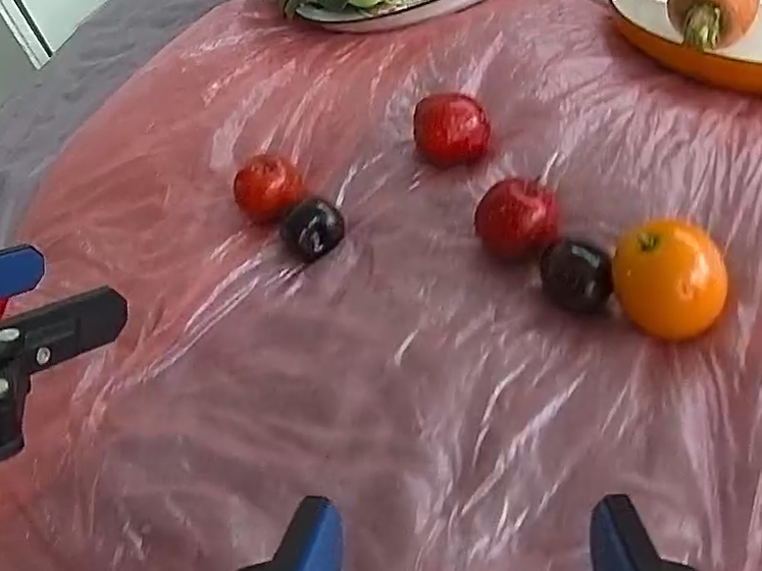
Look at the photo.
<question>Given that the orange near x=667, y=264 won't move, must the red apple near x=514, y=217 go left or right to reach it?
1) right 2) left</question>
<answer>1</answer>
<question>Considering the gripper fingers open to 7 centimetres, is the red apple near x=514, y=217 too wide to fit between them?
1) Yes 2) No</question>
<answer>2</answer>
